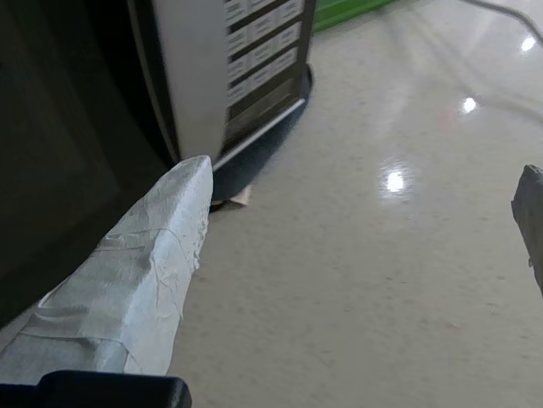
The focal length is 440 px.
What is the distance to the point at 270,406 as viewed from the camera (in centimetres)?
26.6

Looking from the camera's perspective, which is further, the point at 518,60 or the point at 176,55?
the point at 518,60

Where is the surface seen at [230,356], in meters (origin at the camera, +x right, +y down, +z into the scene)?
(-0.025, 0.094, 0.279)

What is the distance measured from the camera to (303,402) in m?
0.268

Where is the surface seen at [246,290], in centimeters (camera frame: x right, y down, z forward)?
(-1.6, 5.8, 30.1)

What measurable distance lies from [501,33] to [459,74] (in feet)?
0.313

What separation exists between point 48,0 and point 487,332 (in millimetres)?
320

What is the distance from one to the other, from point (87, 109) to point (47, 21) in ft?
0.164

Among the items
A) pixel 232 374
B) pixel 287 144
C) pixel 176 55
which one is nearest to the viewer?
pixel 176 55

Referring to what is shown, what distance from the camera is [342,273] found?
1.034 feet

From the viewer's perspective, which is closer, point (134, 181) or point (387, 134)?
point (134, 181)

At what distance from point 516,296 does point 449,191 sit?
0.322ft

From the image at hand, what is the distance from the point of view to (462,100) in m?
0.410

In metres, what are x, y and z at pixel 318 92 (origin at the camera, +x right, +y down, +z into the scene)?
(0.043, -0.101, 0.398)

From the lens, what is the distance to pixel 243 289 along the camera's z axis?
11.85 inches

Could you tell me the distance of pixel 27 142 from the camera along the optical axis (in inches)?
8.22

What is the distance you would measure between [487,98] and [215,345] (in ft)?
1.120

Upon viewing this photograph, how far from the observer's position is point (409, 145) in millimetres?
379

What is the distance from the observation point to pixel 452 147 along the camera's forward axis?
381 millimetres

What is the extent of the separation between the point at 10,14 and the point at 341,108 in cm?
27.7

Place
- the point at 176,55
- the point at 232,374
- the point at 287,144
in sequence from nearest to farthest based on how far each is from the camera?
1. the point at 176,55
2. the point at 232,374
3. the point at 287,144

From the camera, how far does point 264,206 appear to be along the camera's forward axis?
0.337 metres

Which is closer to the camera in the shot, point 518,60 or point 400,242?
point 400,242
